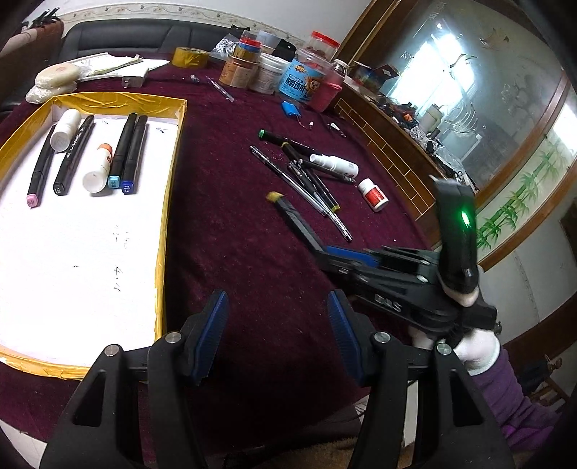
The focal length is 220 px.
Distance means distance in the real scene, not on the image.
How far is the point at (164, 252) located from the point at (387, 207)? Answer: about 41.6 centimeters
Compared to the point at (129, 168), how much farther from the lens is the point at (334, 73)? Answer: about 31.3 centimeters
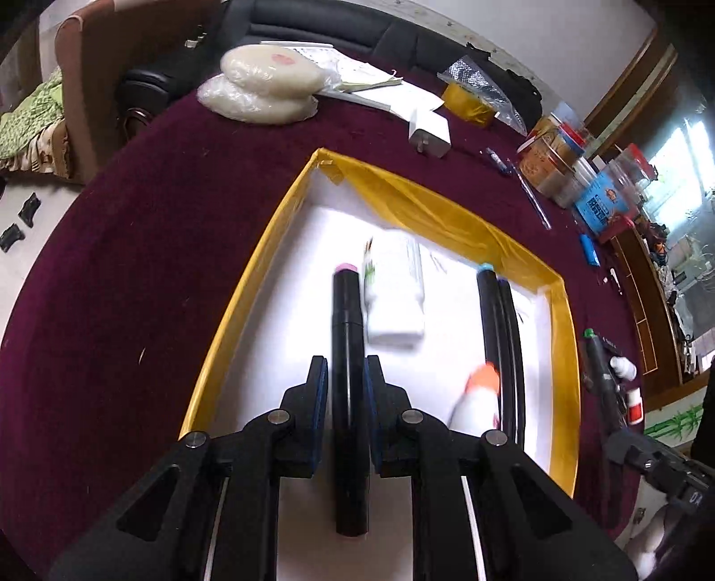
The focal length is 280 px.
How far is the point at (363, 221) located from the point at (382, 84)? Answer: about 31.9 centimeters
Compared to the point at (355, 265), how much farther from the lens is the point at (382, 84)? Answer: about 17.0 centimeters
